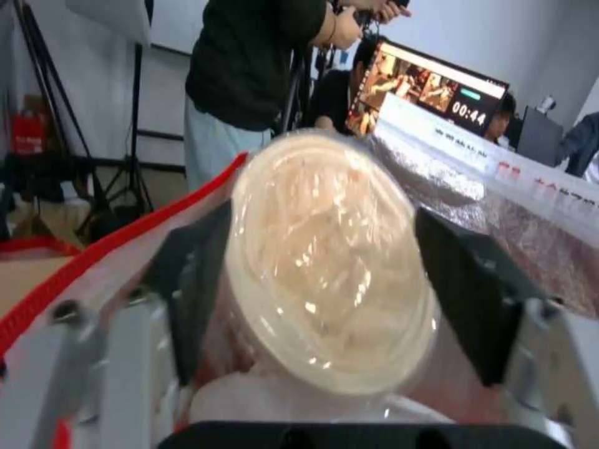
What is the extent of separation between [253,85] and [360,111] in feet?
2.791

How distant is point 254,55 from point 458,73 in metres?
0.787

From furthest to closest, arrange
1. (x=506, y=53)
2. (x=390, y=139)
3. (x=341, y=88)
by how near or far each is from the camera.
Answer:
1. (x=506, y=53)
2. (x=341, y=88)
3. (x=390, y=139)

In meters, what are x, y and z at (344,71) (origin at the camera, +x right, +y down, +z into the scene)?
(0.297, -0.733, 1.919)

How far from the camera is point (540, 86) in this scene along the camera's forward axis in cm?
430.1

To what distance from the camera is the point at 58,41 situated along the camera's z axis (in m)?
2.159

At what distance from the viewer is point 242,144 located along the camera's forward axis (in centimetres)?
95.4

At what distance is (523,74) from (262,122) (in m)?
4.792

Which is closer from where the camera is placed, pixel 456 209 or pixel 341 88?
pixel 456 209

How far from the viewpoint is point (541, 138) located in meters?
1.496

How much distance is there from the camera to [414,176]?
1.052ft

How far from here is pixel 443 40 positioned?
3526 millimetres

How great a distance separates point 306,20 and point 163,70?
1.991 metres

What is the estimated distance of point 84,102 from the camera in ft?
7.777

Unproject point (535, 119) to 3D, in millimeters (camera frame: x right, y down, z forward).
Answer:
(1159, -389, 1466)

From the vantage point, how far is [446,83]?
3.902 feet

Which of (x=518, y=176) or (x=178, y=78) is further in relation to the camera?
(x=178, y=78)

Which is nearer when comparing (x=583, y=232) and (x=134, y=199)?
(x=583, y=232)

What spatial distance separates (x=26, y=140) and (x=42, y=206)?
0.635 m

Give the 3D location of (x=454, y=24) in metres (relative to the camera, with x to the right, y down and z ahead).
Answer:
(1.830, -1.766, 3.513)

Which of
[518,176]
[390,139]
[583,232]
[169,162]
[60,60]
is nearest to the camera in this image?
[583,232]

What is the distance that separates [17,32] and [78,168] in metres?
0.717

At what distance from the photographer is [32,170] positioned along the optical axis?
1.733 m
